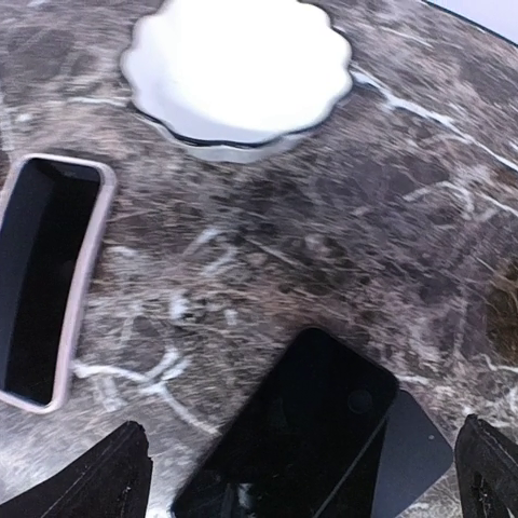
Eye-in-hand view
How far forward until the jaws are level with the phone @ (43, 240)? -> 10.6 cm
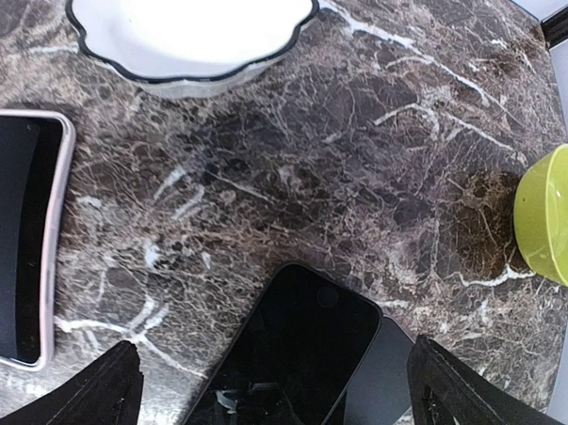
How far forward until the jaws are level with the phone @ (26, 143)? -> 8.6 cm
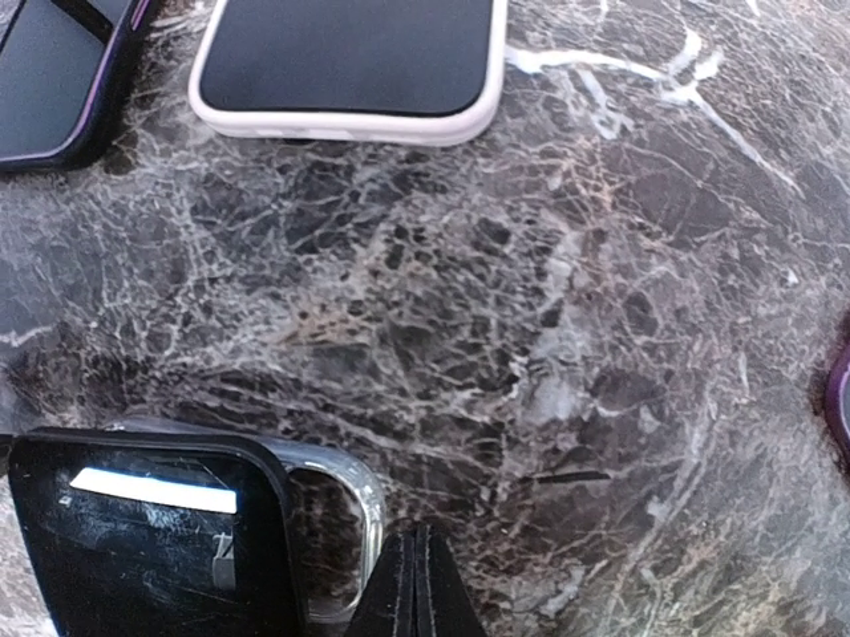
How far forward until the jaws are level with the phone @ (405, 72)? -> 4.2 cm
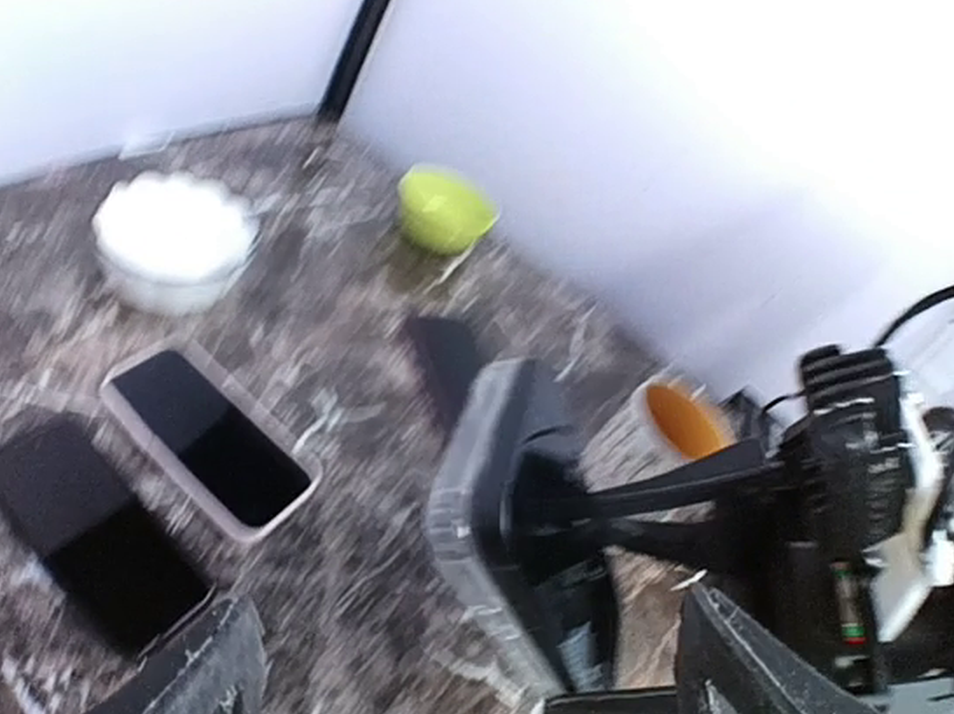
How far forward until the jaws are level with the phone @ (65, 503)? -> 14.7 cm
